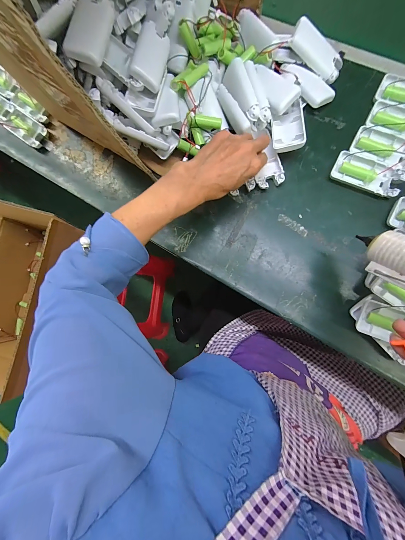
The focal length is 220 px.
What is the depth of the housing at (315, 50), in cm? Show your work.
Opposite edges: (294, 28), (337, 76)
True size ≈ 9.7 cm
Size in the image = √((337 - 294)² + (76 - 28)²) = 64 px
Depth = focal length · true size / size in the image = 220 · 9.7 / 64 = 33.3 cm
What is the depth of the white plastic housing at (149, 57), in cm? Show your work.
Opposite edges: (155, 24), (139, 81)
True size ≈ 8.3 cm
Size in the image = √((155 - 139)² + (81 - 24)²) = 59 px
Depth = focal length · true size / size in the image = 220 · 8.3 / 59 = 30.9 cm
